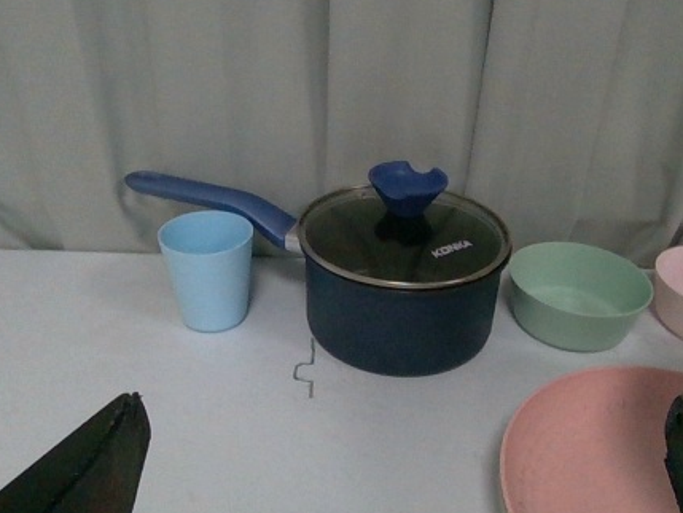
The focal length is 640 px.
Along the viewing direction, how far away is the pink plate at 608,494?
39.6 cm.
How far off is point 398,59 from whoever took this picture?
About 52.4 cm from the camera.
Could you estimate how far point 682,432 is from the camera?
Close to 9.6 cm.
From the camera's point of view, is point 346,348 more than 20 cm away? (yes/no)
yes
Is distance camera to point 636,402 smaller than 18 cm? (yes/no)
no
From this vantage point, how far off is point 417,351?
That's 48.6 cm.
